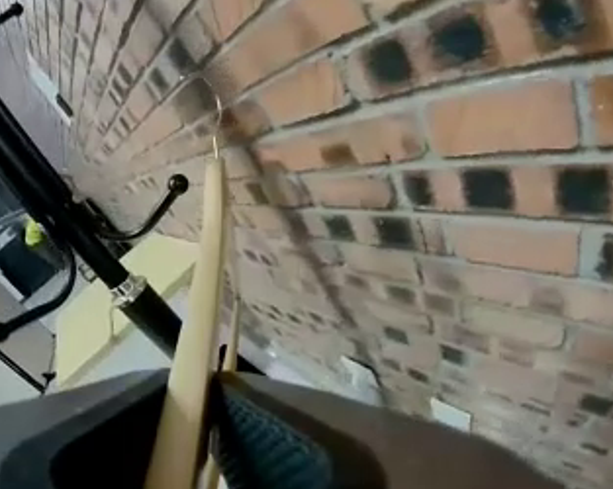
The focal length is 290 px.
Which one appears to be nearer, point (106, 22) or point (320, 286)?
point (106, 22)

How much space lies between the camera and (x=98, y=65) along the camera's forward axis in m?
0.46

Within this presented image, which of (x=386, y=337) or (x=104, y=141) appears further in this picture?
(x=104, y=141)

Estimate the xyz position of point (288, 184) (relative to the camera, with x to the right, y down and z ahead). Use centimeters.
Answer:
(-2.3, -8.3, 41.9)

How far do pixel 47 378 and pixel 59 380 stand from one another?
7.082ft

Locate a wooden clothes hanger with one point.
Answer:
(188, 323)

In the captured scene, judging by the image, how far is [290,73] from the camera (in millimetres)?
277

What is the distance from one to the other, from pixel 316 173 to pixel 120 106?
0.52m

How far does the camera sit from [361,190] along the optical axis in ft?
1.14

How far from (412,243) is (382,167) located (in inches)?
3.98

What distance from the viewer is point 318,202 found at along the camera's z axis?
16.09 inches

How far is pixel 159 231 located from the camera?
1.23 meters

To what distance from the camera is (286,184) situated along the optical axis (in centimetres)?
42.0

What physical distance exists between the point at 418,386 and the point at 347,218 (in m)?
0.43

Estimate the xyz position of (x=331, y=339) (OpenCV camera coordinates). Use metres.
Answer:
(0.070, 0.236, 0.762)

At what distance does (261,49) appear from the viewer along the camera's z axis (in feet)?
0.89

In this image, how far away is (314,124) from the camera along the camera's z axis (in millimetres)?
313

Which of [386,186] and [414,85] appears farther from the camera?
[386,186]
